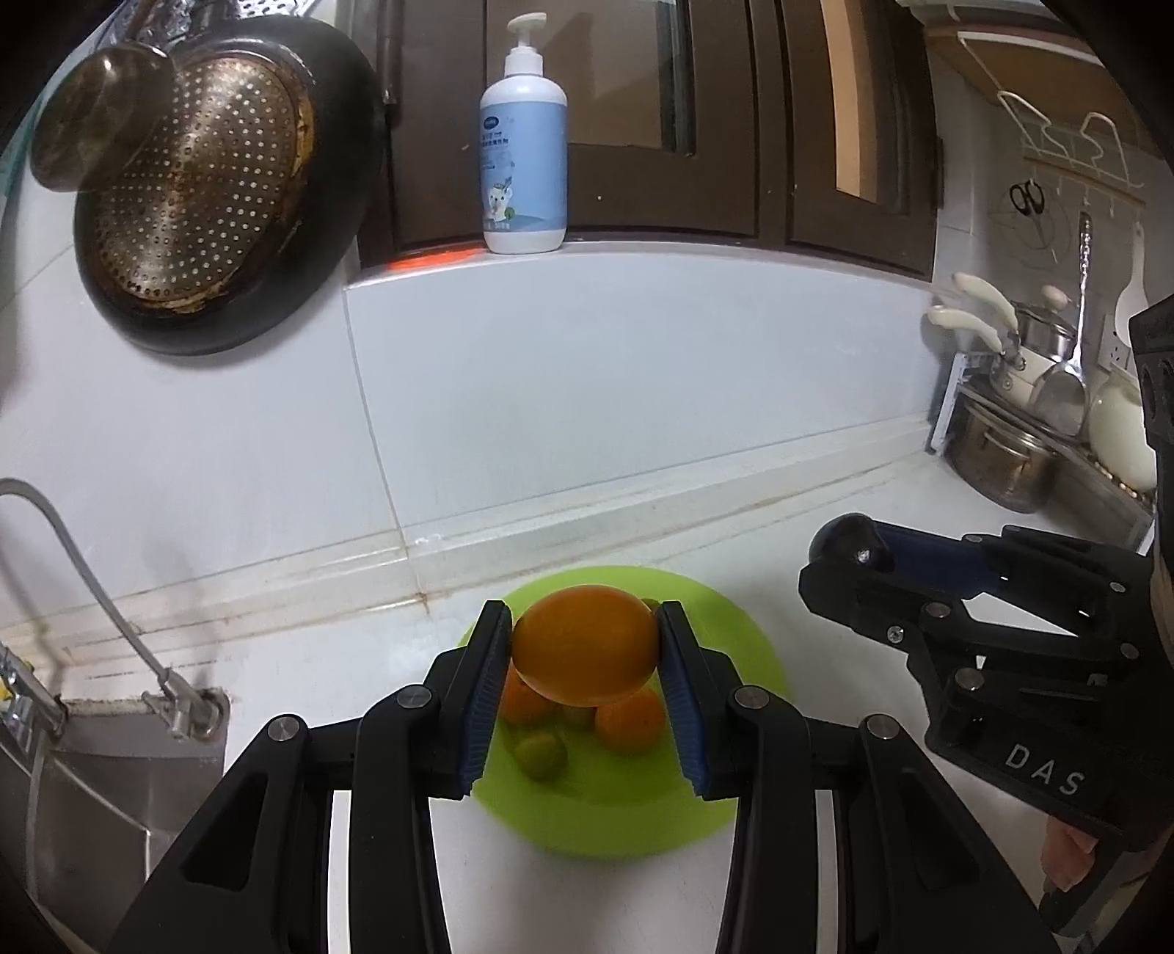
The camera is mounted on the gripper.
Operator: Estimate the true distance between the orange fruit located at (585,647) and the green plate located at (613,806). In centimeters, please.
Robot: 16.9 cm
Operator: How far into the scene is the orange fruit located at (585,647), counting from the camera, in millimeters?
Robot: 97 mm
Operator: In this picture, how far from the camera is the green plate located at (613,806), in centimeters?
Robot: 20.1 cm
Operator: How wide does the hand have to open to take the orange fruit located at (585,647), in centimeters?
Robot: 3.5 cm
